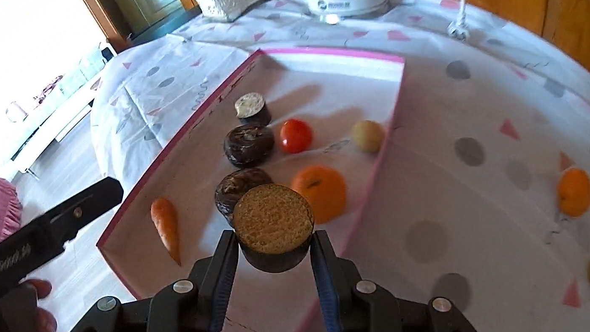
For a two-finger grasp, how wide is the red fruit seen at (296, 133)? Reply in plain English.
Close to 2.6 cm.
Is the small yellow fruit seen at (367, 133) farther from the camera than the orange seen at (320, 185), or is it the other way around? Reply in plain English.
The small yellow fruit, by depth.
